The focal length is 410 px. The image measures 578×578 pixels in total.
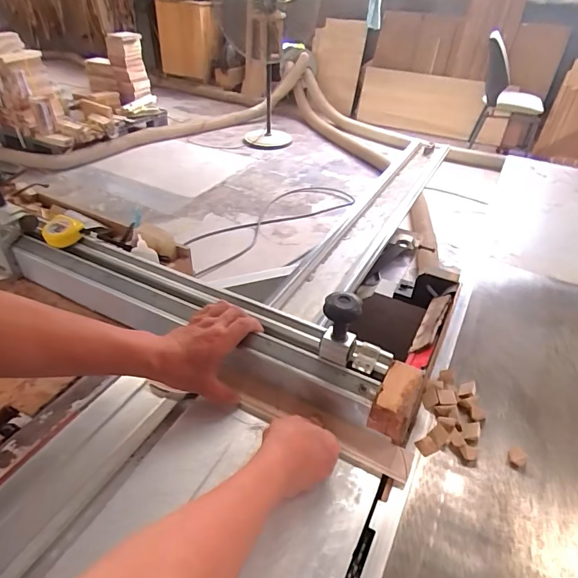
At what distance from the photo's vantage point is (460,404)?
22.70 inches

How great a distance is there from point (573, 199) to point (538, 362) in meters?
0.750

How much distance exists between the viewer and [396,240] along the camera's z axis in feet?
4.371

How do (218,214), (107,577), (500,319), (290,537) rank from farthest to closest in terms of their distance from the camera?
(218,214) > (500,319) > (290,537) > (107,577)

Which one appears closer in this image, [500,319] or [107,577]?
[107,577]

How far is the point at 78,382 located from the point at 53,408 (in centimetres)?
4.8

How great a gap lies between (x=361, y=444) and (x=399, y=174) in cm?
120.7

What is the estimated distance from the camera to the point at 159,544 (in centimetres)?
27.8

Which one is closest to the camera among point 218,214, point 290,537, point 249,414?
point 290,537

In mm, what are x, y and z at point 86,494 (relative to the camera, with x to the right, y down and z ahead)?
(-232, 236, 467)

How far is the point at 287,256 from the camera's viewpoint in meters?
2.453

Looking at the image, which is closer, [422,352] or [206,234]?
[422,352]

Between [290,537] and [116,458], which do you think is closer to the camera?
[290,537]

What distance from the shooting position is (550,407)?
585 millimetres

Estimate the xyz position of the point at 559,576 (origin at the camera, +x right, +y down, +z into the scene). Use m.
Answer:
(0.279, 0.297, 0.420)

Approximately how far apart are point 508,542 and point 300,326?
1.136 ft

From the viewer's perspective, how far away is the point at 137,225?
75.8 centimetres

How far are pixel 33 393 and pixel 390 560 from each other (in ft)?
1.648

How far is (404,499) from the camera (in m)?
0.482

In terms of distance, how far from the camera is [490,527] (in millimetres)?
455

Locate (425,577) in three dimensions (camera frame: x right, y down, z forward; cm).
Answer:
(14.2, 30.0, 42.2)

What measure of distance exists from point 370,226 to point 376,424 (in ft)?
2.598

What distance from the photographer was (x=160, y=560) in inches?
10.36
